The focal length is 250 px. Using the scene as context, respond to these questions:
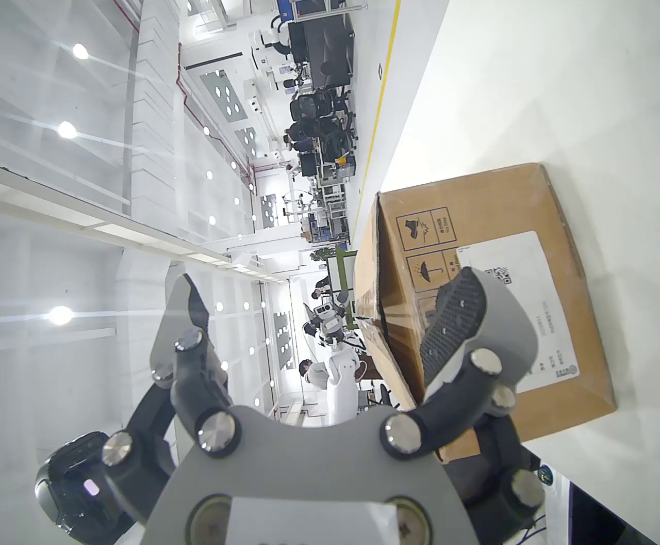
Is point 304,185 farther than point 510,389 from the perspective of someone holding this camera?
Yes

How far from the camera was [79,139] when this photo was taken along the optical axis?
3.59 meters

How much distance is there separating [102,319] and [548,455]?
5.44 metres

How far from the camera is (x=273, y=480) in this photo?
1.86 inches

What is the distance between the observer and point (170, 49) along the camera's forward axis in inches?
184.27

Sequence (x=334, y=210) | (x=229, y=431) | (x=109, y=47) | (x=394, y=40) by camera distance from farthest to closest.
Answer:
1. (x=334, y=210)
2. (x=109, y=47)
3. (x=394, y=40)
4. (x=229, y=431)

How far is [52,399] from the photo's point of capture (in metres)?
3.10

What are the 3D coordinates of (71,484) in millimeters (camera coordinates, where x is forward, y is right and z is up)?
(450, -515, -463)

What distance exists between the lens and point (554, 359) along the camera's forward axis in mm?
191

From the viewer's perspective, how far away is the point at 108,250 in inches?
167.29

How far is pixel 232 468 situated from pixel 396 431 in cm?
3.5

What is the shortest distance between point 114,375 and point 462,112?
5.47 m

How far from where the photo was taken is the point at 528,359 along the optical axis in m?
0.07

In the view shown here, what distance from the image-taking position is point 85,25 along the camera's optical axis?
342.4 cm

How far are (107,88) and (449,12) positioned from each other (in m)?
5.98

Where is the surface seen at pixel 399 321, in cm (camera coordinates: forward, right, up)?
(23.7, 7.8, -5.6)

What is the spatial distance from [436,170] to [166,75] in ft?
21.13

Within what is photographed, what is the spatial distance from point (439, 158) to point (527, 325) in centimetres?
41.4

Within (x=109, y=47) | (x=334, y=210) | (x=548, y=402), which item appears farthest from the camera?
(x=334, y=210)

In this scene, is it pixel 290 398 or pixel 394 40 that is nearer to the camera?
pixel 394 40

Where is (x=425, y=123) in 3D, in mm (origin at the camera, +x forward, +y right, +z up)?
(426, 189, 250)

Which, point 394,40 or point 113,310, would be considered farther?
point 113,310

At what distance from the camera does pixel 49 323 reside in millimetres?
3310
